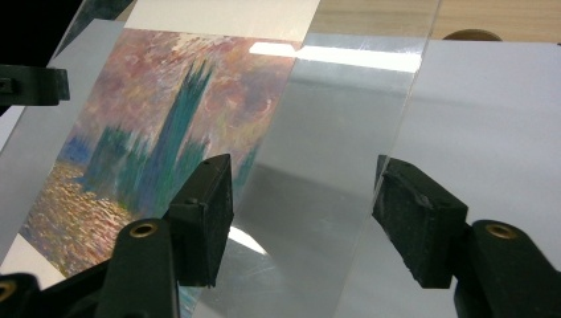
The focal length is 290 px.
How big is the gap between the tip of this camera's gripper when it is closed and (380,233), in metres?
0.092

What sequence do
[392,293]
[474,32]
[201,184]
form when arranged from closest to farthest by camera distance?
[201,184] < [392,293] < [474,32]

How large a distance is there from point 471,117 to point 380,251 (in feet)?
0.363

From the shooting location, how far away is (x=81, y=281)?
0.206ft

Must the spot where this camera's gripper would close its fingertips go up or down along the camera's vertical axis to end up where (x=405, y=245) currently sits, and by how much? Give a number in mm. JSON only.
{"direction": "down", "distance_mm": 19}

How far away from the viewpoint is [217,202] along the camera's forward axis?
0.273ft

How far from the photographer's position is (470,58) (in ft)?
0.704

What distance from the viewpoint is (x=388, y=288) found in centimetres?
16.0

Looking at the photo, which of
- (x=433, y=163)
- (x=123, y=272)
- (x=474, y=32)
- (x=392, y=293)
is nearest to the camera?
(x=123, y=272)

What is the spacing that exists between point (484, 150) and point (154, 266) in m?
0.199

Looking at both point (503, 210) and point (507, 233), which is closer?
point (507, 233)

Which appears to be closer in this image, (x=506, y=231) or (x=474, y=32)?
(x=506, y=231)

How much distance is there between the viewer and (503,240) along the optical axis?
2.51 inches

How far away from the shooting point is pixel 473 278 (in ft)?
0.214

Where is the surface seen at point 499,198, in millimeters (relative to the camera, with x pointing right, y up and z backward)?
(127, -23, -165)

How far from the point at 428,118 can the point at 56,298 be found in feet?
0.710

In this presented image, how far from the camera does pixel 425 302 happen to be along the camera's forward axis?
0.152 metres

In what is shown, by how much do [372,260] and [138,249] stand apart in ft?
0.471

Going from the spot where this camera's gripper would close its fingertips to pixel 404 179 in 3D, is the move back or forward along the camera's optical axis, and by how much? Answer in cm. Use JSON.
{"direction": "back", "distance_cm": 2.7}

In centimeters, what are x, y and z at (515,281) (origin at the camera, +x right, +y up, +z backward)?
(4.3, -2.3, -5.3)

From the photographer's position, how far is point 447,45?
226mm

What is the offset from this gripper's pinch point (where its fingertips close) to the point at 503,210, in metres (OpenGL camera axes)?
(0.117, -0.022, -0.049)

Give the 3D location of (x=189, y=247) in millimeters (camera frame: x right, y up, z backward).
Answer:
(-23, -22, -73)

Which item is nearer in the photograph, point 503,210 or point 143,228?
point 143,228

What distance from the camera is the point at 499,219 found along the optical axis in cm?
15.9

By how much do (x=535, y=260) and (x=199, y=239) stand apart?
73mm

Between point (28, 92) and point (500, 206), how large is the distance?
0.955 ft
